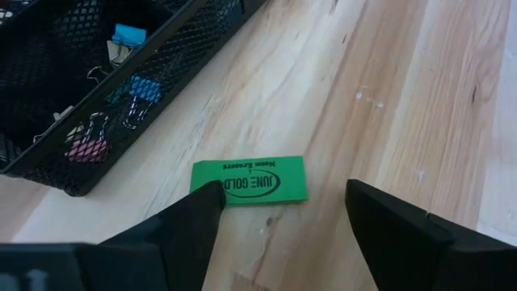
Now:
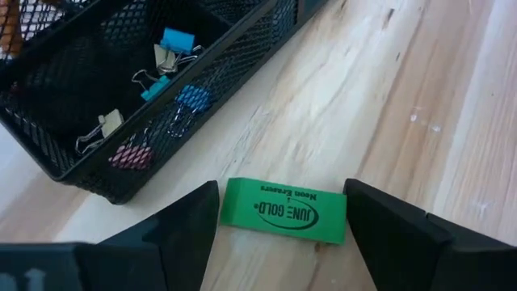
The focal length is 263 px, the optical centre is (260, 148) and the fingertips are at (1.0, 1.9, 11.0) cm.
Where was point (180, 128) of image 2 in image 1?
[135, 120]
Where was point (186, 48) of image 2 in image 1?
[138, 43]
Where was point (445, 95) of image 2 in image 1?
[388, 73]
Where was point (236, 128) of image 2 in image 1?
[190, 117]
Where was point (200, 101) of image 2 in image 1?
[153, 94]
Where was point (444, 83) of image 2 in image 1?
[388, 62]
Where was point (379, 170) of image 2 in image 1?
[326, 145]
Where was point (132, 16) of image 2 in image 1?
[87, 13]
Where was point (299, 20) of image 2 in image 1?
[247, 9]
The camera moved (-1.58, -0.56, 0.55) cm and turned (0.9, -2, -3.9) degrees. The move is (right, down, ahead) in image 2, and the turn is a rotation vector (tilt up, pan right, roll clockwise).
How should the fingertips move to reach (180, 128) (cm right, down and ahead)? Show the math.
Same point in image 1: (135, 120)
Lens distortion: small
Without the rotation = (135, 120) rotated by (-0.9, 2, 3.9) degrees = (148, 117)
Shift in x = 148 − 180 = -32 px
Pixels from centre = 148 − 260 = -112 px
Depth = (focal length × move right − pixels from centre × move ahead) / shift = (263 × (-1.58) − (-112) × 0.55) / (-32) = (-415.54 − (-61.6)) / (-32) = -353.94 / (-32) = 11.1 cm
Right of the camera = (x − centre x) × depth / focal length = (180 − 260) × 11.1 / 263 = -3.4 cm
Down from the camera = (y − centre y) × depth / focal length = (128 − 148) × 11.1 / 263 = -0.8 cm
Offset = (right, down, depth) − fingertips = (-3.4, -0.8, 11.1) − (1.0, 1.9, 11.0) = (-4.4, -2.7, 0.1) cm
Would the fingertips close on that exact spot? no
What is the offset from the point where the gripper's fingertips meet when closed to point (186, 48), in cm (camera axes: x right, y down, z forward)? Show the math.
Same point in image 1: (138, 43)
Lens distortion: small
Without the rotation = (138, 43) rotated by (-0.9, 2, 3.9) degrees = (157, 42)
Shift in x = 157 − 186 = -29 px
Pixels from centre = 157 − 260 = -103 px
Depth = (focal length × move right − pixels from centre × move ahead) / shift = (263 × (-1.58) − (-103) × 0.55) / (-29) = (-415.54 − (-56.65)) / (-29) = -358.89 / (-29) = 12.4 cm
Right of the camera = (x − centre x) × depth / focal length = (186 − 260) × 12.4 / 263 = -3.5 cm
Down from the camera = (y − centre y) × depth / focal length = (48 − 148) × 12.4 / 263 = -4.7 cm
Offset = (right, down, depth) − fingertips = (-3.5, -4.7, 12.4) − (1.0, 1.9, 11.0) = (-4.5, -6.6, 1.4) cm
Would the fingertips close on that exact spot? no
